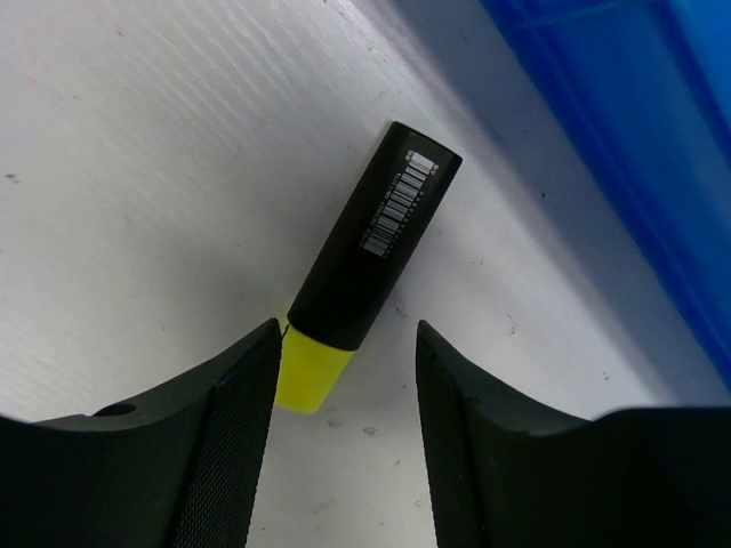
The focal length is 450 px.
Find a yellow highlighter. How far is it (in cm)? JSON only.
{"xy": [390, 210], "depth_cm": 13.3}
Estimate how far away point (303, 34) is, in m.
0.123
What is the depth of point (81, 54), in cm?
12.5
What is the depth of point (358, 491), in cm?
20.3
